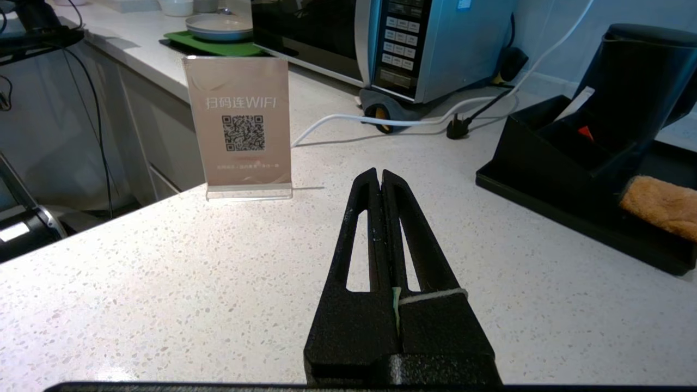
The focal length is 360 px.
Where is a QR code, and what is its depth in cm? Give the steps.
Location: (243, 127)
Edge pixels: (224, 133), (264, 133)
Span in pixels = 264 − 224 = 40 px
True span ≈ 4.3 cm
Depth = focal length × true span / span in pixels = 360 × 4.3 / 40 = 38.7 cm
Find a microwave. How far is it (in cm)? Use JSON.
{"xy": [412, 49], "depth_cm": 57.5}
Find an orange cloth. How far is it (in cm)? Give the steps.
Location: (661, 202)
Edge pixels: (657, 226), (673, 184)
Span in pixels = √((673 − 657)² + (226 − 184)²) = 45 px
True span ≈ 5.1 cm
Depth = focal length × true span / span in pixels = 360 × 5.1 / 45 = 40.8 cm
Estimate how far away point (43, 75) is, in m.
1.196
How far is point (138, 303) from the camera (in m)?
0.297
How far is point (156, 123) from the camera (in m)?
0.980
